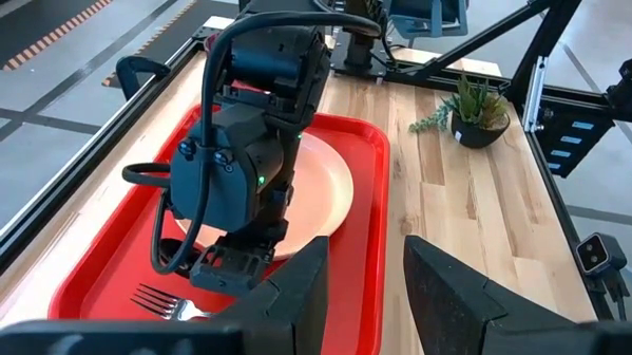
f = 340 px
Q: Which do the jaws come closer to, the fork located at (174,307) or the tray located at (113,267)?
A: fork
Q: What's the fingertip-to-target distance if the target is the plate located at (318,210)? [meters] Number only.
A: 0.386
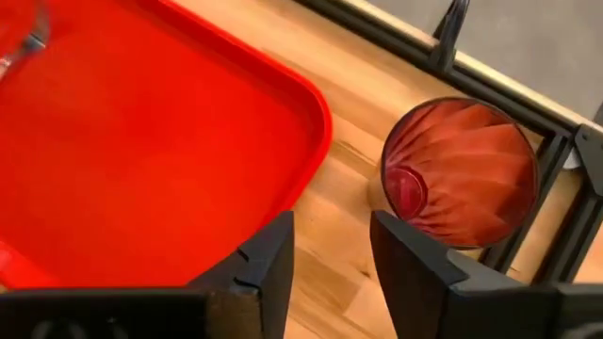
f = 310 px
Q: What's the fingertip-to-target distance if the target is the tray located at (166,131)? [meters] Number only.
A: 0.303
